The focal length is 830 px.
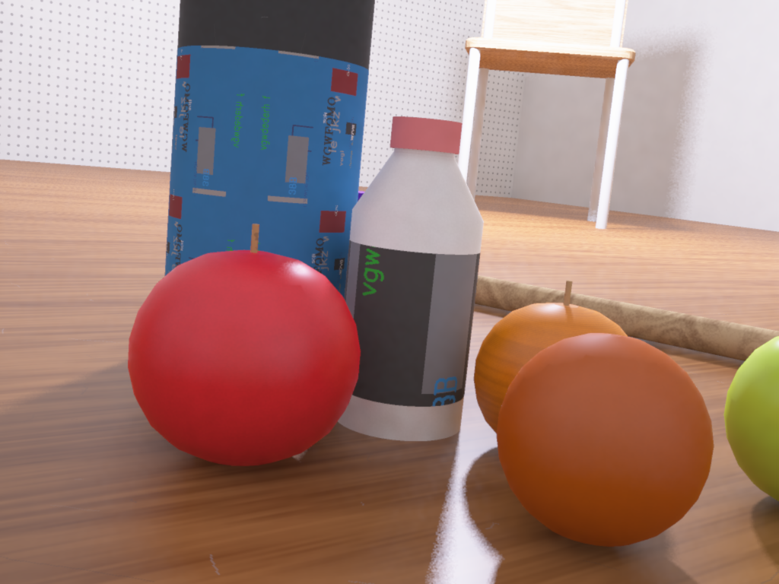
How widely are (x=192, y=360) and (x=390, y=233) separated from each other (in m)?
0.105

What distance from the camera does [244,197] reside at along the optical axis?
13.86 inches

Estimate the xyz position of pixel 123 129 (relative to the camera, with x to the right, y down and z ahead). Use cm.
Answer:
(-102.3, -62.5, 319.3)

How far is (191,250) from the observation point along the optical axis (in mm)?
363

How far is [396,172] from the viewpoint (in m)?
0.344

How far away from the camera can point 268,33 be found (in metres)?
0.342

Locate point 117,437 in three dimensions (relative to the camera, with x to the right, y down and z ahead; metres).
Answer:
(-0.104, 0.056, 0.319)

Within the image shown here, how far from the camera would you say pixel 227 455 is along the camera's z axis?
28.1cm

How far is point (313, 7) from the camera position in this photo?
0.345 m

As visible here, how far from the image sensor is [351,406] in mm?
354

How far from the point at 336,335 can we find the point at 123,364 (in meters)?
0.182

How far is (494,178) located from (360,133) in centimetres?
400.4

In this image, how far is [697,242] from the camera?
1980 millimetres

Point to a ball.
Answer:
(605, 439)

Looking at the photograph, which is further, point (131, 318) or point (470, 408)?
point (131, 318)

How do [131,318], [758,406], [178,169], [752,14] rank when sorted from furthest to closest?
[752,14] > [131,318] > [178,169] > [758,406]

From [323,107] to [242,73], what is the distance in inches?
1.44

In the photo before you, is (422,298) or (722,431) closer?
(422,298)
